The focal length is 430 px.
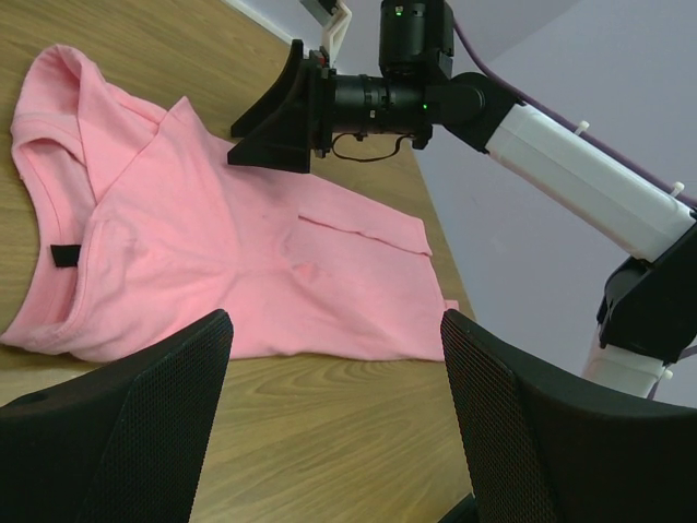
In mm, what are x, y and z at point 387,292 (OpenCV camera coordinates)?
(55, 43, 606)

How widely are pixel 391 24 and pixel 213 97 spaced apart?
0.212m

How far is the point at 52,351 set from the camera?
24.2cm

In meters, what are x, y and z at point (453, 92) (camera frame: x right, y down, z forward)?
(0.097, -0.155, 0.392)

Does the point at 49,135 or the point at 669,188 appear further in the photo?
the point at 669,188

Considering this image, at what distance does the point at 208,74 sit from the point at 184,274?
0.267 meters

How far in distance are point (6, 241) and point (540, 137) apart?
41.0 cm

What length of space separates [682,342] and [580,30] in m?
0.736

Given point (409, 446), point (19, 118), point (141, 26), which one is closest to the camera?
point (19, 118)

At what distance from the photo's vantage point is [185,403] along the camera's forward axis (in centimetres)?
10.9

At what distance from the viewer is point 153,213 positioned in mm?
347

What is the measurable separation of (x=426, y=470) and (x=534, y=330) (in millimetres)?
438

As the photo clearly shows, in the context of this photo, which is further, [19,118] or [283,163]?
[283,163]

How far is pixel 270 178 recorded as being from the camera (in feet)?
1.597

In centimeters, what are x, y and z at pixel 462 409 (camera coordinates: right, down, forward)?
(3.3, 4.3, 12.1)

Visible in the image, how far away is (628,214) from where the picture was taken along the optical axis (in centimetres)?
36.5

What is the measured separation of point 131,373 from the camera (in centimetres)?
9.0

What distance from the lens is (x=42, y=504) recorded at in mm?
63

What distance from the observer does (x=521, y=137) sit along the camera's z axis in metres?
0.382

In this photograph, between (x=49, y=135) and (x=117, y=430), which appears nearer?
(x=117, y=430)

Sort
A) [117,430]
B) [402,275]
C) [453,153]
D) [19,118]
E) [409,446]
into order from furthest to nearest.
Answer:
[453,153], [402,275], [409,446], [19,118], [117,430]

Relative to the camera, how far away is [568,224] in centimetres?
82.2
